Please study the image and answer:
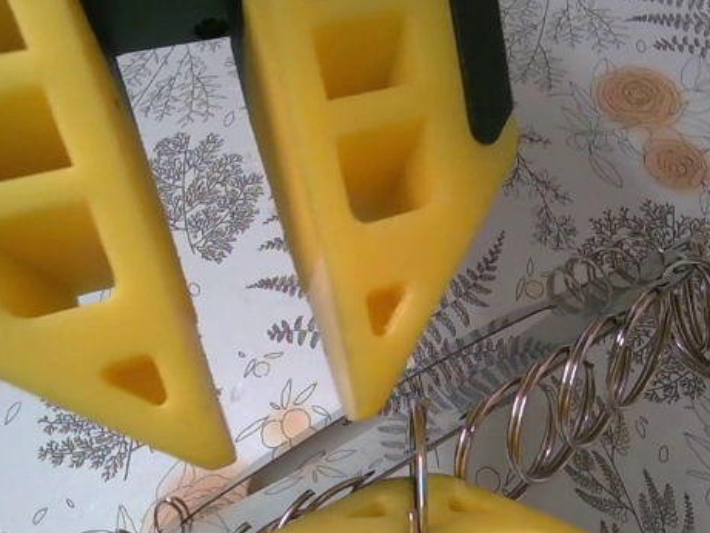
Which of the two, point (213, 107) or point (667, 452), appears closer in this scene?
point (667, 452)

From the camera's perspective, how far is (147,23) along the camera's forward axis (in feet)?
0.354

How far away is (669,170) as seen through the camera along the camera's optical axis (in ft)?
0.805

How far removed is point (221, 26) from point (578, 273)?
0.531ft

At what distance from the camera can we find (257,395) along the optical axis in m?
0.214

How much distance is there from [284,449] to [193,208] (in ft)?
0.370

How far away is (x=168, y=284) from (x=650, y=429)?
0.593 feet

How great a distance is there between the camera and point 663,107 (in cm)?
26.4

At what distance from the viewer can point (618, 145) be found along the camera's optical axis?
0.838 ft

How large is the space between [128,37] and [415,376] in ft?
0.460

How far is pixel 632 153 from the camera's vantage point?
0.827ft

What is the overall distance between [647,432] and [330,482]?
0.106 m

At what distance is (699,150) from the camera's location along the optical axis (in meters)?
0.249

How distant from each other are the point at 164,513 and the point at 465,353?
113 mm

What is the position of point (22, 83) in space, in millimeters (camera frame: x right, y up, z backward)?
(-30, 17, -58)

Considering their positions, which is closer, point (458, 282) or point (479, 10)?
point (479, 10)

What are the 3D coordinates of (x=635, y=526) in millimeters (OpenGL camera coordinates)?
(87, -80, -176)

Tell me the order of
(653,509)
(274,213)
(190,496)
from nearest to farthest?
(653,509), (190,496), (274,213)

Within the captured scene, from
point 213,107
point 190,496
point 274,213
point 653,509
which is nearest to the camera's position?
point 653,509

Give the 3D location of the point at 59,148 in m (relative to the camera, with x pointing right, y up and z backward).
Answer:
(-0.031, 0.012, -0.066)

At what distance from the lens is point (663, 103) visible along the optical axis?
10.44 inches

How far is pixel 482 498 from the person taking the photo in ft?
0.261

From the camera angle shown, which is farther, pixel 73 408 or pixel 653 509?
pixel 653 509
